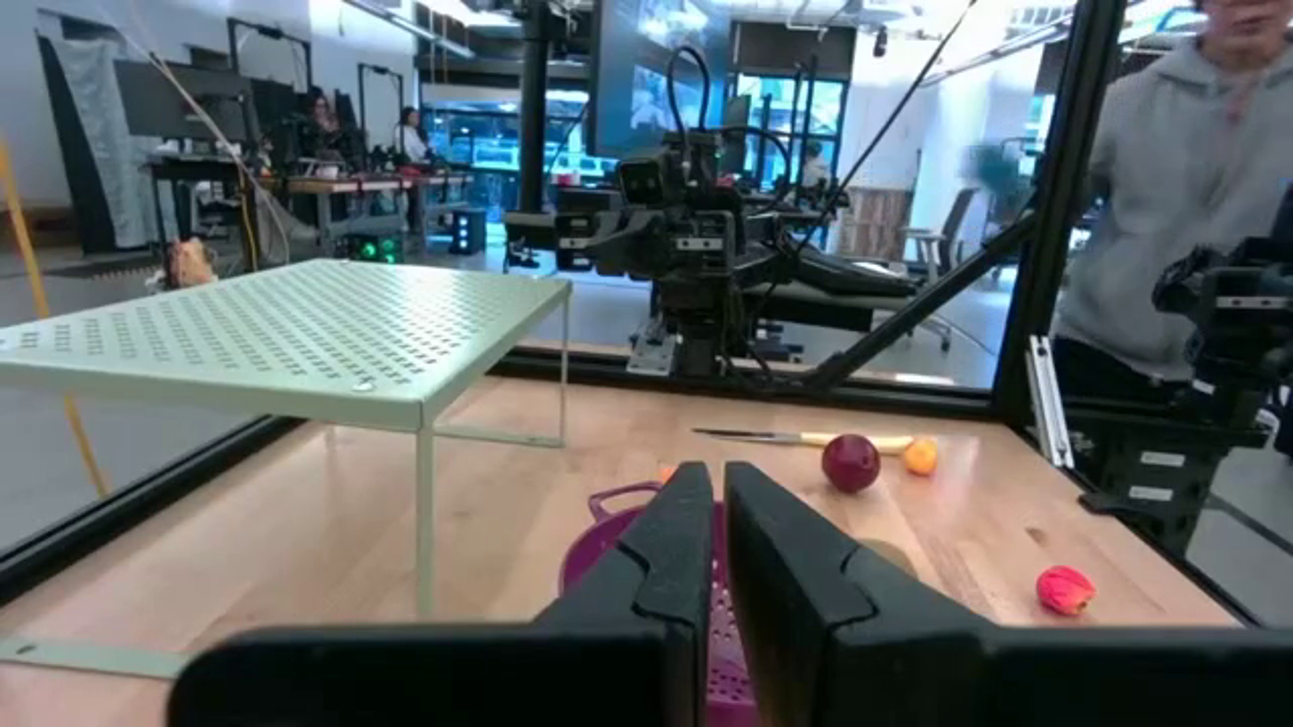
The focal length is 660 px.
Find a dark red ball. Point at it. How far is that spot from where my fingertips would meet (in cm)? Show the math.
Where the fingertips would meet: pixel (712, 484), depth: about 11.0 cm
Dark red ball: pixel (851, 457), depth: about 54.4 cm
Ahead = object depth - fingertip depth = 54.4 - 11.0 = 43.4 cm
Right of the fingertips: about 15.6 cm
Down from the fingertips: about 5.4 cm
Straight-line distance = sqrt(ahead^2 + right^2 + down^2) = sqrt(43.4^2 + 15.6^2 + 5.4^2) = 46.4 cm
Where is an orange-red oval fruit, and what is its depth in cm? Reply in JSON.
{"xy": [1065, 592], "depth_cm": 40.6}
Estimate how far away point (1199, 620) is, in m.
0.413
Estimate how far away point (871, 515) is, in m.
0.517
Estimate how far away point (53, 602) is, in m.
0.354
